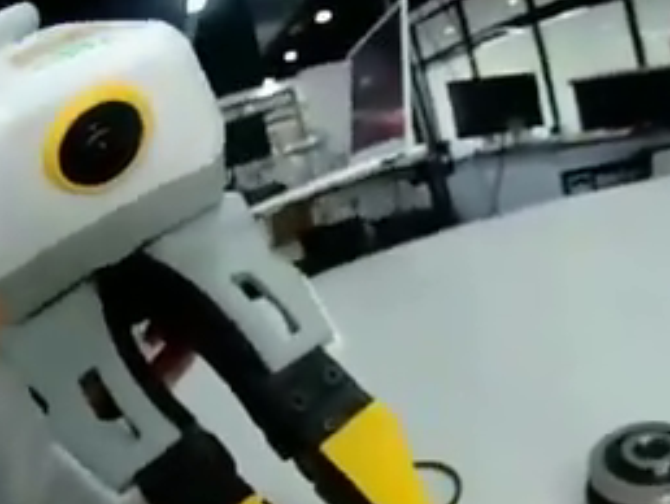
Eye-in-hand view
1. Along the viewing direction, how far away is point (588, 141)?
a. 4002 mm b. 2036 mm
b
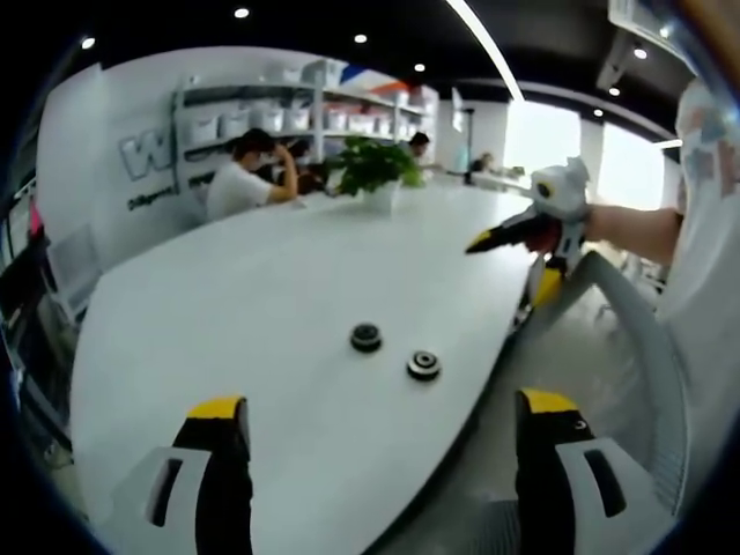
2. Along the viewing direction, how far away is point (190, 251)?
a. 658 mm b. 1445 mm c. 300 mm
a
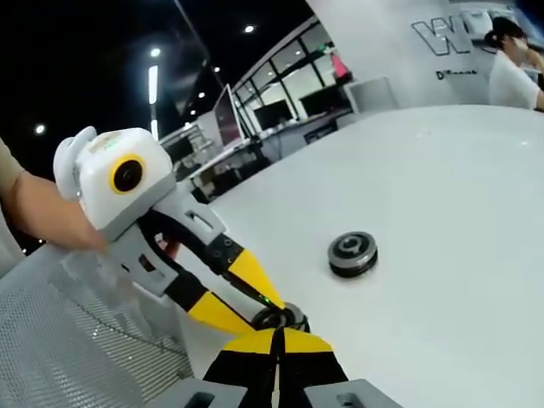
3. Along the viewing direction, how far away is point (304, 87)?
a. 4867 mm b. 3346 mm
b
